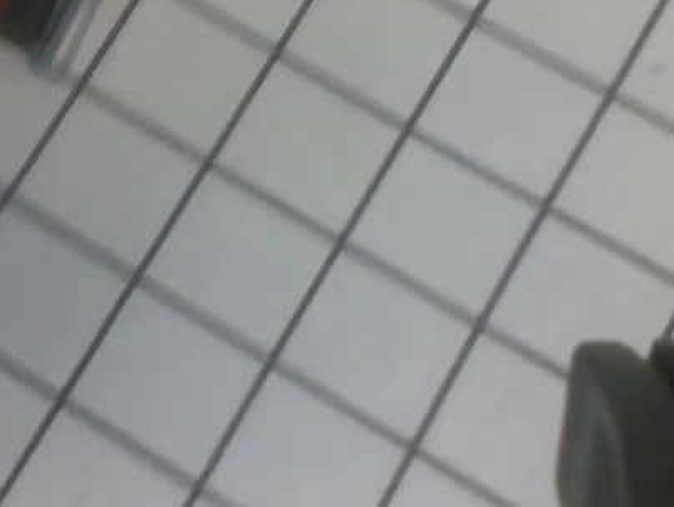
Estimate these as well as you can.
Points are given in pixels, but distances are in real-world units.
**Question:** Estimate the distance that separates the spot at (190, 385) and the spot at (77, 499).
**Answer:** ~4.5 cm.

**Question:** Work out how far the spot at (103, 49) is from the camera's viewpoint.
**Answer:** ~31.1 cm.

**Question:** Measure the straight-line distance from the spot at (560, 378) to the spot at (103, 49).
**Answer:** ~17.0 cm.

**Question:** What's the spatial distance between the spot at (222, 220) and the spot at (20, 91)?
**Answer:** ~7.5 cm.

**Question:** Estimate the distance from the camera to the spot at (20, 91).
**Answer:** ~30.7 cm.

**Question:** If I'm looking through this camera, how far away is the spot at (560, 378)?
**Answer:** ~30.0 cm.

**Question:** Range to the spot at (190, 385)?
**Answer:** ~29.5 cm.

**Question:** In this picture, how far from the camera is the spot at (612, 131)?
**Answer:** ~31.3 cm.

